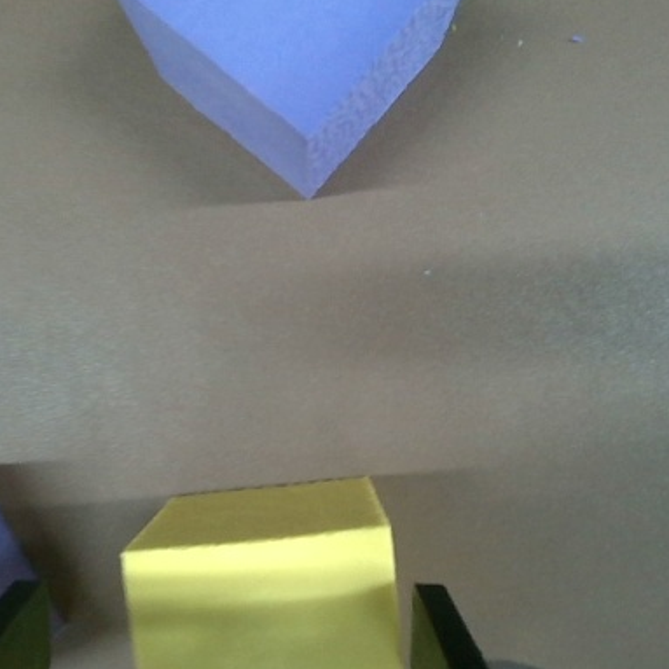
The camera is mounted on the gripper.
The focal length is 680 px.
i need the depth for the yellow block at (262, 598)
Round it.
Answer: 15 cm.
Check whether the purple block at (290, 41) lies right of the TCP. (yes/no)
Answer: Yes.
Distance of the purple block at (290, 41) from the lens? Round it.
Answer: 14 cm.
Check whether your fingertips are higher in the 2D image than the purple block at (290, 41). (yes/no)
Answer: No.
